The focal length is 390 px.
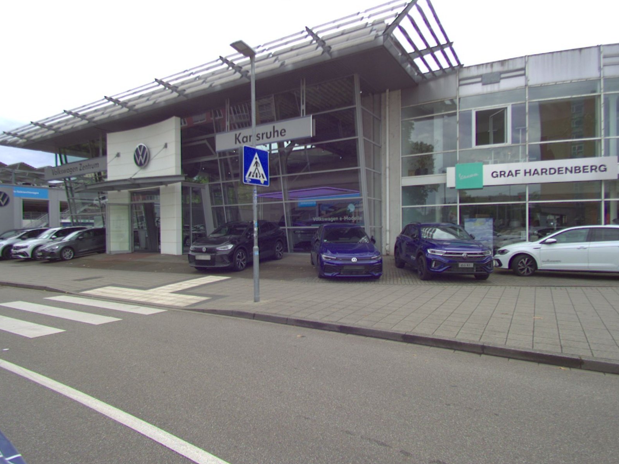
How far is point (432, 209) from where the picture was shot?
18.3 meters

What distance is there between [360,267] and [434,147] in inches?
319

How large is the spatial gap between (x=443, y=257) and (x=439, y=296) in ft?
7.23

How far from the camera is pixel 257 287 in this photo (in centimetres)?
998

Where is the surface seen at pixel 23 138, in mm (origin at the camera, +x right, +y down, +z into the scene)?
(-17618, -5616, 22934)

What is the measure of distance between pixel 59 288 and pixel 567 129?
56.2 feet

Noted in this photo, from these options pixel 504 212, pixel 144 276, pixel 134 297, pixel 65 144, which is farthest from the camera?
pixel 504 212

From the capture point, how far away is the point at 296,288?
939 centimetres

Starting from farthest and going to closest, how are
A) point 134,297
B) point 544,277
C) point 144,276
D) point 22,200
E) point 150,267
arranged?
point 22,200 > point 150,267 > point 144,276 > point 544,277 > point 134,297

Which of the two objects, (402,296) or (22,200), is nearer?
(402,296)

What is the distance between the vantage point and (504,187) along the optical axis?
15.3 m

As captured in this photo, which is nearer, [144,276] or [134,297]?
[134,297]

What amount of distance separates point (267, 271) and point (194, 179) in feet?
34.7

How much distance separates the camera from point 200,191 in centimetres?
1866

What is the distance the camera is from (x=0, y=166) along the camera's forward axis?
43.4 m

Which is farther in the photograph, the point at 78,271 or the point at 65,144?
the point at 65,144

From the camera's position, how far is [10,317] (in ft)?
22.8

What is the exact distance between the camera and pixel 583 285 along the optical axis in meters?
9.56

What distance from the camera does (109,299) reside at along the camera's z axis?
9.11m

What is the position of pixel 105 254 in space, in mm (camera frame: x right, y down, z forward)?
(-10519, 1137, 19405)

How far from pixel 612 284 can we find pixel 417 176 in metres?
7.44

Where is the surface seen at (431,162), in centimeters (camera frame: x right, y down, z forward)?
(567, -316, 1830)

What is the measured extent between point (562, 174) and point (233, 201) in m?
14.5
